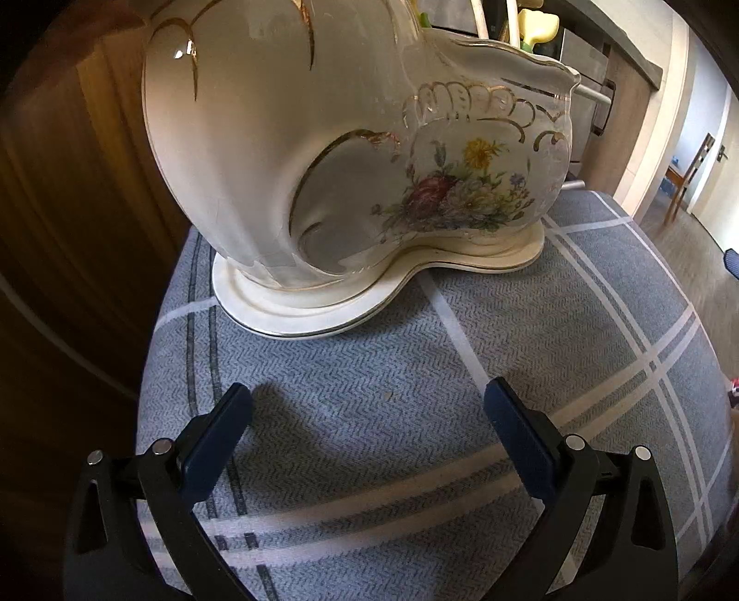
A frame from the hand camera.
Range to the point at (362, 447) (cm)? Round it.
10 cm

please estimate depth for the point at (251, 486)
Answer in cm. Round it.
9 cm

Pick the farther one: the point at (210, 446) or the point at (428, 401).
the point at (428, 401)

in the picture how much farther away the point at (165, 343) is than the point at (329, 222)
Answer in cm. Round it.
5 cm

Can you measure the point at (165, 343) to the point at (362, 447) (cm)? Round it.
12 cm

